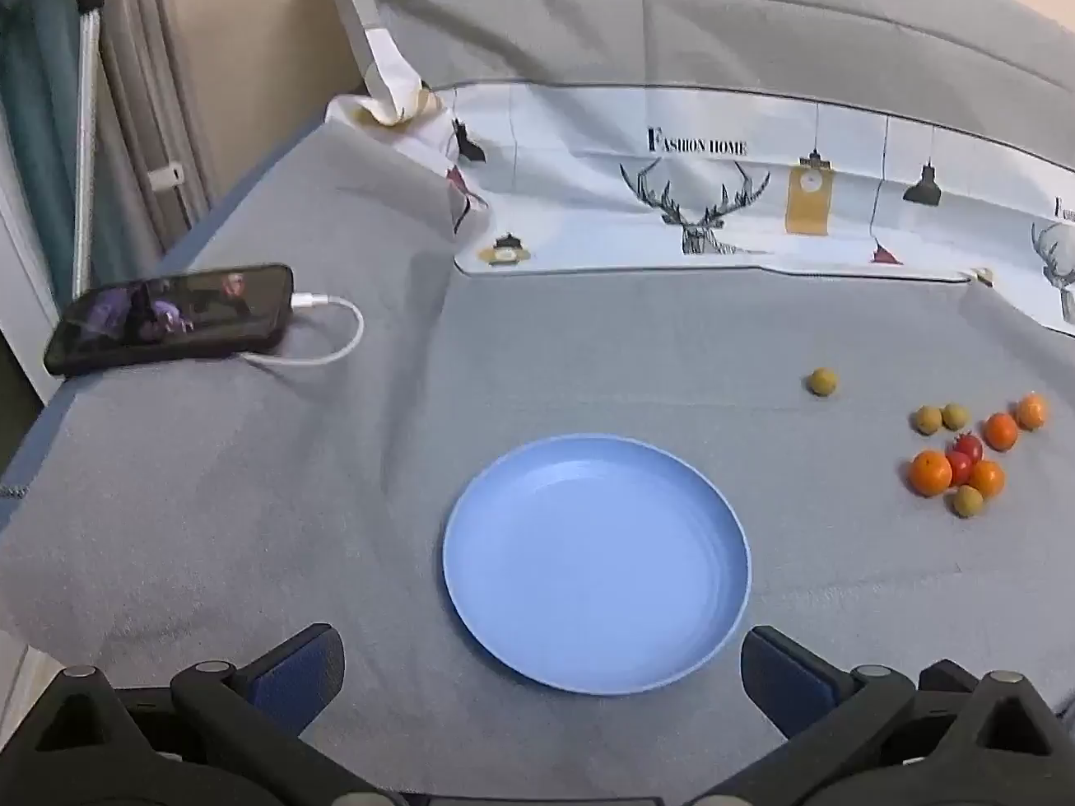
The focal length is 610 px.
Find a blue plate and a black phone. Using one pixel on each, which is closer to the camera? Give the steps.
Blue plate: at (597, 562), depth ≈ 41.1 cm
Black phone: at (204, 313), depth ≈ 31.4 cm
Compare the depths: 31.4 < 41.1
Closer to the camera: black phone
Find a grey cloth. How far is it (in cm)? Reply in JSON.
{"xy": [204, 506], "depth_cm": 26.4}
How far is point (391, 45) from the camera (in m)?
0.471
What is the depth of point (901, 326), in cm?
59.9
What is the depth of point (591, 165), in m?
0.675
